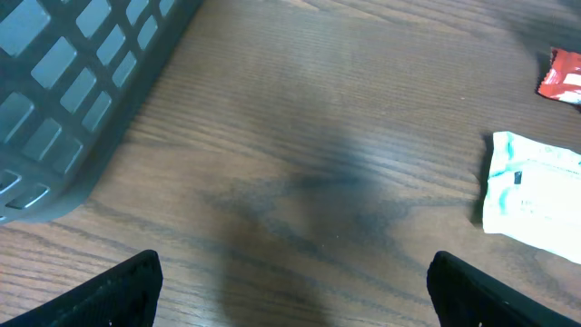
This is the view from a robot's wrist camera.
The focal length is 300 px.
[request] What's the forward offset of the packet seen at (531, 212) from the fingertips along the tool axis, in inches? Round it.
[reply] Approximately 4 inches.
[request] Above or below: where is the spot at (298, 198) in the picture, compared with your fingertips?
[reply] Above.
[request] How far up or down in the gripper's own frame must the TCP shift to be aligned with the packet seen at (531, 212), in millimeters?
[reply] Down 50 millimeters.
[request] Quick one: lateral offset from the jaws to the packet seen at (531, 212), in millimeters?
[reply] Right 170 millimeters.
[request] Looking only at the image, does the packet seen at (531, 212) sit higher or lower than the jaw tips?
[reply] Higher.
